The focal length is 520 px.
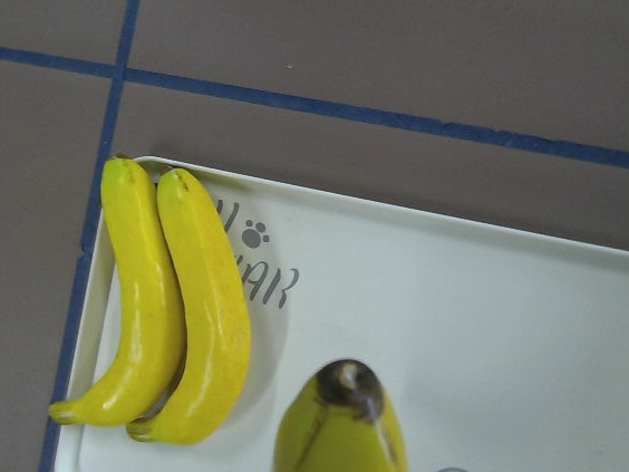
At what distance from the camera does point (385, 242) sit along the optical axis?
34.1 centimetres

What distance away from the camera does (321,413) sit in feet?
0.486

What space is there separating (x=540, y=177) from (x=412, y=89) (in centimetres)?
9.8

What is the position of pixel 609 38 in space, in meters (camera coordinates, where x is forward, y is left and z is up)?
(0.318, -0.179, 0.120)

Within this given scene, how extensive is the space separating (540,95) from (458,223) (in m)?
0.094

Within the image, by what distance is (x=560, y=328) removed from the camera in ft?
1.051

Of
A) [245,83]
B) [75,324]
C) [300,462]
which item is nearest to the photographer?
[300,462]

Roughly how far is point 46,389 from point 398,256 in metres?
0.283

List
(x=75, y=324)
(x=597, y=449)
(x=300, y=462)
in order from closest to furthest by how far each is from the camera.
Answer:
(x=300, y=462)
(x=597, y=449)
(x=75, y=324)

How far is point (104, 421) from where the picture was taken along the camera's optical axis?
345mm

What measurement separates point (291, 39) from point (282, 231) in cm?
13.2

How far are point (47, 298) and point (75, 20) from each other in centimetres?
21.2

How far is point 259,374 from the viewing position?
357 millimetres

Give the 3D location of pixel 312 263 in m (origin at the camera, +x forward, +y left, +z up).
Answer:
(0.350, 0.001, -0.019)

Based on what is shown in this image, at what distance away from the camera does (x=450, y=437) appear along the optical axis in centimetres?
33.2

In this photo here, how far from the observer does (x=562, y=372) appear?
32.0cm

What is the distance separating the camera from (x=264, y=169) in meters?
0.359

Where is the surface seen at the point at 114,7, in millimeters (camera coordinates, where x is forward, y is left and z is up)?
(381, 149, 171)

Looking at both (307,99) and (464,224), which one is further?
(307,99)

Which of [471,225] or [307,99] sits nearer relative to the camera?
[471,225]

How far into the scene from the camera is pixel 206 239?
12.97 inches

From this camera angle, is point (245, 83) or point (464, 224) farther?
point (245, 83)

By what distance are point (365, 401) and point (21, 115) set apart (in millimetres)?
373
